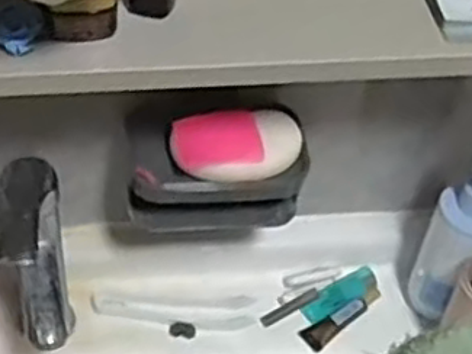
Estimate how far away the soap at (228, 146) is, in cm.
62.8
